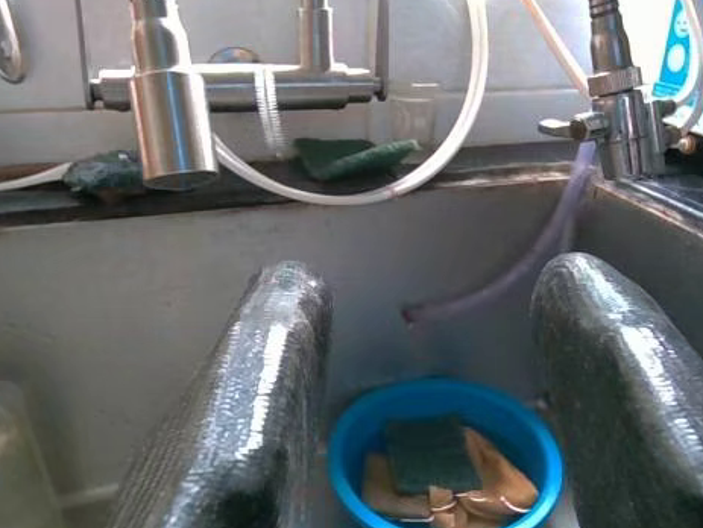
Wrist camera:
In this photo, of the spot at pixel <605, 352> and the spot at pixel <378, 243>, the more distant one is the spot at pixel <378, 243>.
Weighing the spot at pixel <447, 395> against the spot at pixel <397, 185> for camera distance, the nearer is the spot at pixel <397, 185>.
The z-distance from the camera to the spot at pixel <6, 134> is 40.9 cm.
